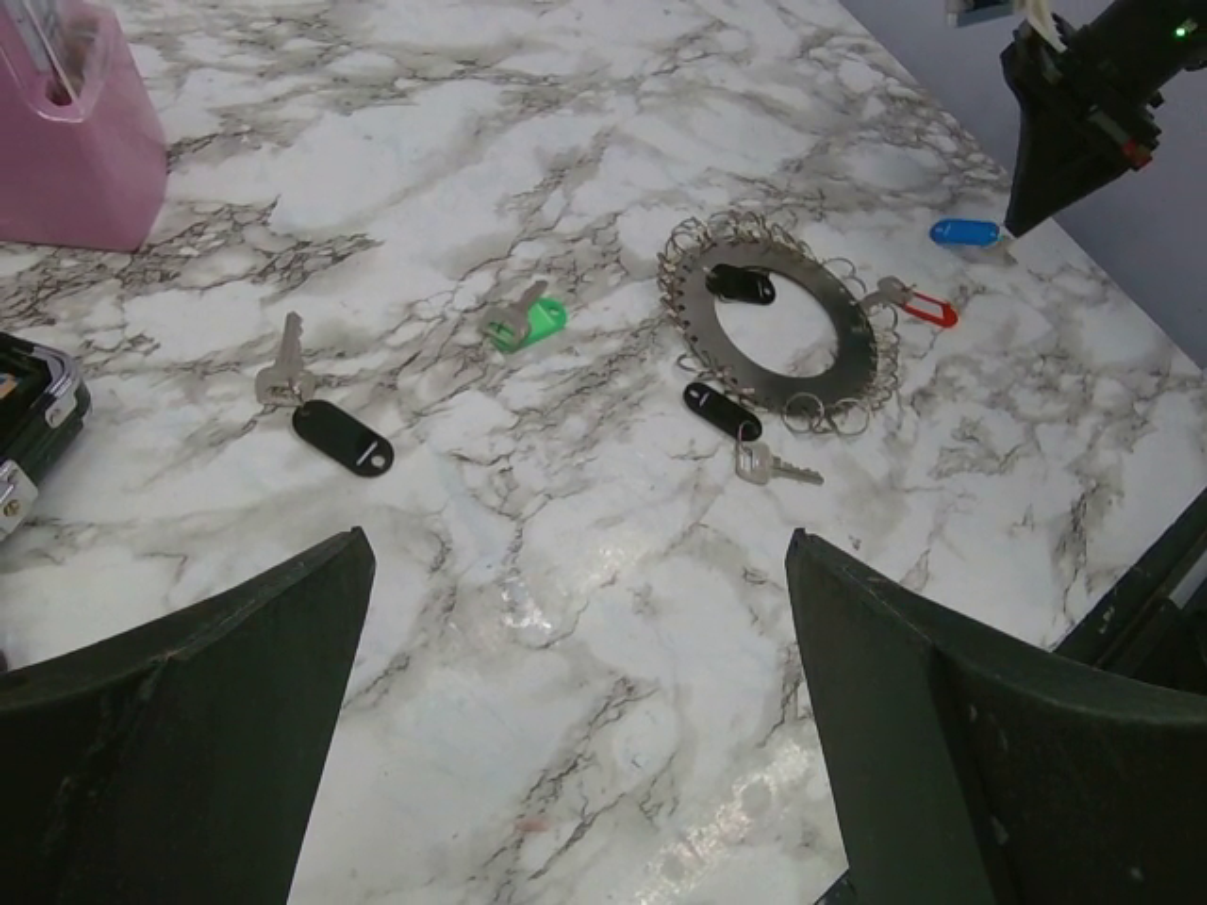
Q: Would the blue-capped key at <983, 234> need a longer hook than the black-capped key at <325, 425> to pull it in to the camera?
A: yes
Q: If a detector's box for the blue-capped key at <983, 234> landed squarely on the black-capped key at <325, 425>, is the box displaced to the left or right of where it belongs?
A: left
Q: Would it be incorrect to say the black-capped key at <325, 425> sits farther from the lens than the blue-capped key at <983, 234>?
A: yes
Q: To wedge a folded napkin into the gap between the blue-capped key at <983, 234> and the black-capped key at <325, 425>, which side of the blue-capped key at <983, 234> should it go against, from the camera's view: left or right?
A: left
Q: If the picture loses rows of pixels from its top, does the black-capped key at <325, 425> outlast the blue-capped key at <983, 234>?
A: yes
